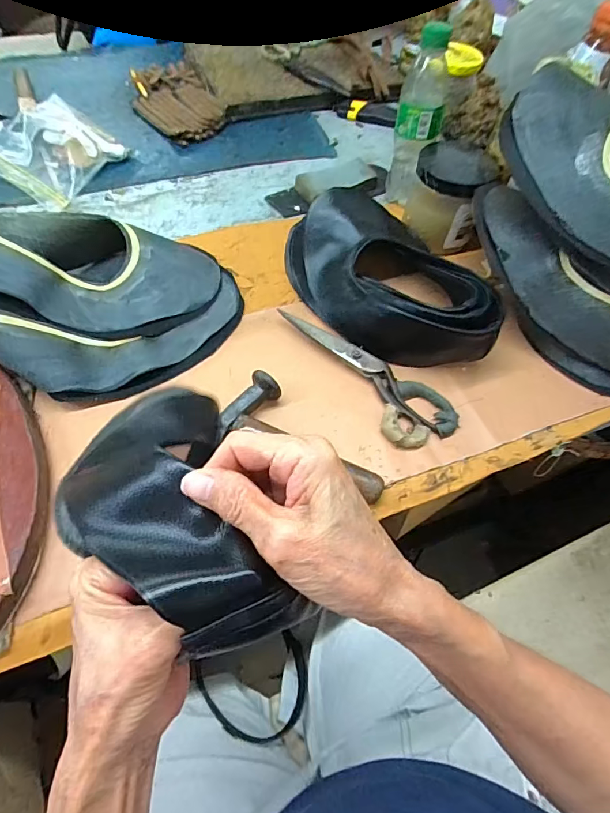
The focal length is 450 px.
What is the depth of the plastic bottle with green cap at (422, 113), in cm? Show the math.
Edge pixels: (437, 20), (402, 205)
Real size parallel to the image plane ≈ 22.3 cm
Size in the image = √((437 − 402)² + (205 − 20)²) = 188 px
Depth = focal length × real size ÷ size in the image = 450 × 22.3 ÷ 188 = 53.4 cm
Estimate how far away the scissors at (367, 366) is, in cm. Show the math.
Edge pixels: (280, 315), (459, 418)
Real size parallel to the image plane ≈ 20.4 cm
Size in the image = √((459 − 280)² + (418 − 315)²) = 207 px
Depth = focal length × real size ÷ size in the image = 450 × 20.4 ÷ 207 = 44.3 cm
